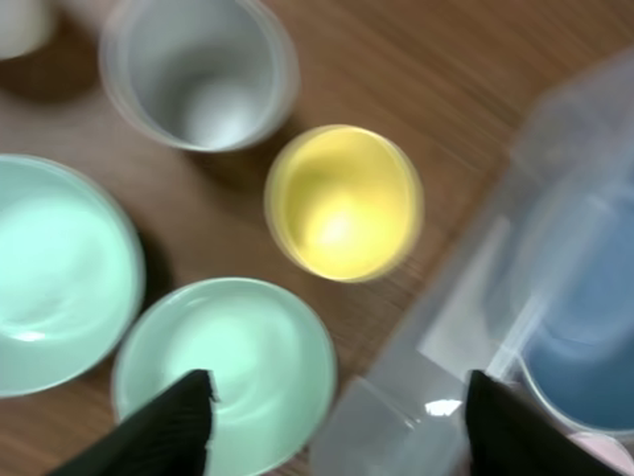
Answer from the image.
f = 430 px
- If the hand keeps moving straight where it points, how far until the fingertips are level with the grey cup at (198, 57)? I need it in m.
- 0.211m
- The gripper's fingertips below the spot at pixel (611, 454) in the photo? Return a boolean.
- false
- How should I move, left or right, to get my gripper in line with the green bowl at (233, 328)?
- left
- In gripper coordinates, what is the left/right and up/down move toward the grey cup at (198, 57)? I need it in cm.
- 8.7cm to the left, 5.7cm up
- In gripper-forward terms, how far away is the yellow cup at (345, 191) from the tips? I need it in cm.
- 20.2cm
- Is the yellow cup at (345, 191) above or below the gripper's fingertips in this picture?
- above
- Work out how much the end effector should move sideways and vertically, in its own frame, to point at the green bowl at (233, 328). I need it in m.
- 0.072m to the left, 0.106m down
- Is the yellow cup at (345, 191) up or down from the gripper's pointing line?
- down
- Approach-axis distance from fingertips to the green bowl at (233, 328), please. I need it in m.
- 0.158m
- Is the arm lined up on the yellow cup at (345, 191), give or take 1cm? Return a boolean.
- false
